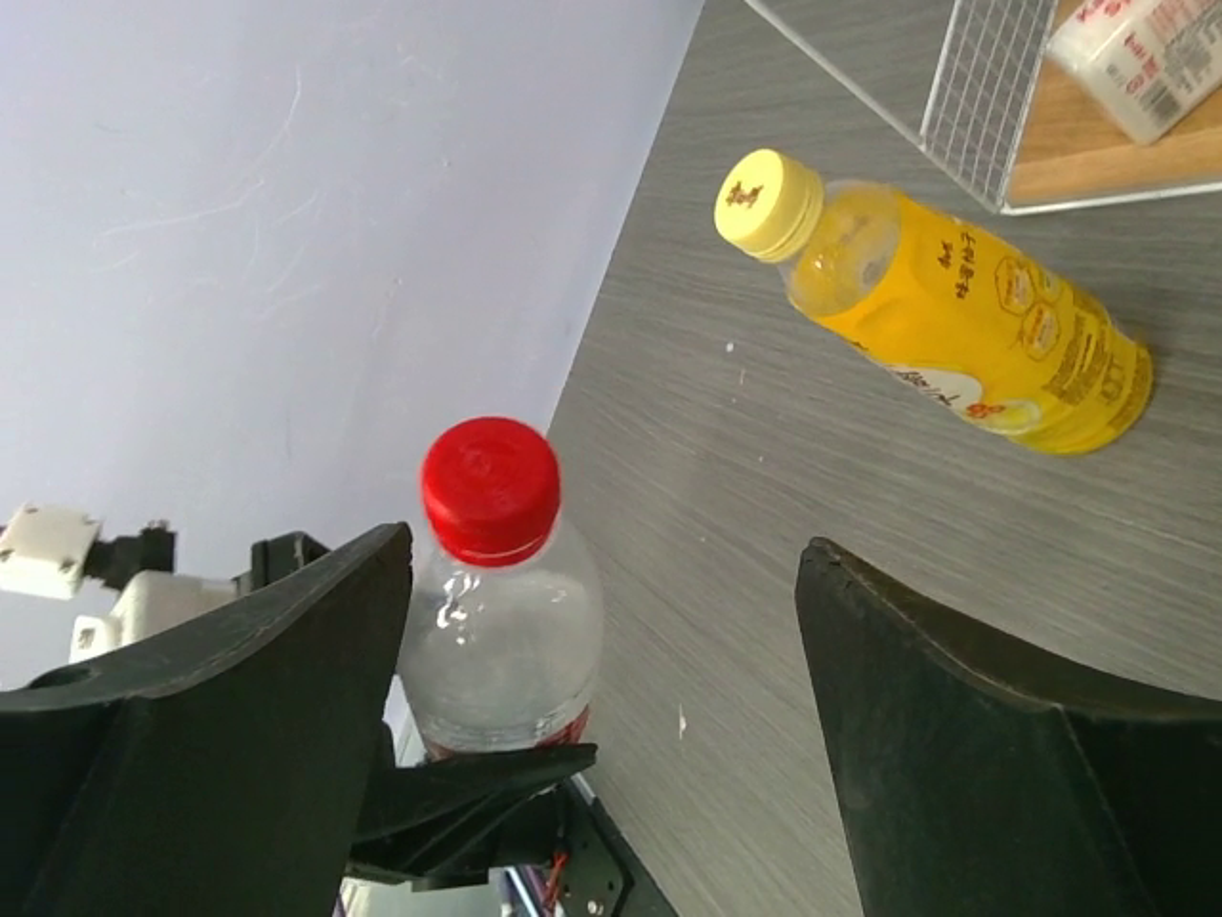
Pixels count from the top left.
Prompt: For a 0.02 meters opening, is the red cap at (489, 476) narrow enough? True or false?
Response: false

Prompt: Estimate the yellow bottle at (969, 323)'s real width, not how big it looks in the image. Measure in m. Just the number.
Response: 0.056

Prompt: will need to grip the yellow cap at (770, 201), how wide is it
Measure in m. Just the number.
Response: 0.032

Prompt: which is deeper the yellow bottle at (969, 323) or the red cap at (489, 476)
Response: yellow bottle

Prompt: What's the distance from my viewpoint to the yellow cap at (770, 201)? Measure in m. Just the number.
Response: 0.218

